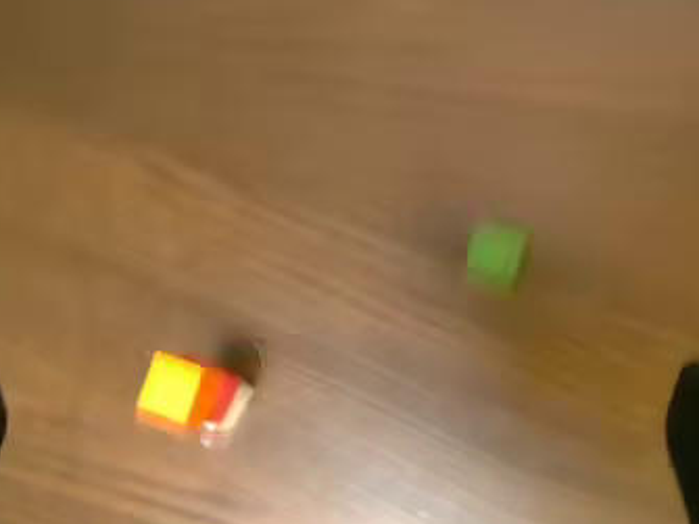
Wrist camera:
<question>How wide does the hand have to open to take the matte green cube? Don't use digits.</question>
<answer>Three centimetres.</answer>
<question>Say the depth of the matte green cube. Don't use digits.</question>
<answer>Thirty-six centimetres.</answer>
